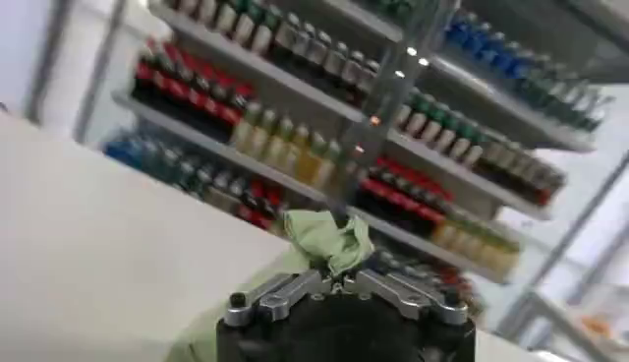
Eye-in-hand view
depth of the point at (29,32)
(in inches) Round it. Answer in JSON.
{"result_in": 66}
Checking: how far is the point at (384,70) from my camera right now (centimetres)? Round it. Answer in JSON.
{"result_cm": 131}
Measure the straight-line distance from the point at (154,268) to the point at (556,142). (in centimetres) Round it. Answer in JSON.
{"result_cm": 174}
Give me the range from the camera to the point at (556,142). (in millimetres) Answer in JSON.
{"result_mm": 1493}
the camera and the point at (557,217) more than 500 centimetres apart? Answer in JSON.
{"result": false}
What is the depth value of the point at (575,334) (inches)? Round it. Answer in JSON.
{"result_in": 46}
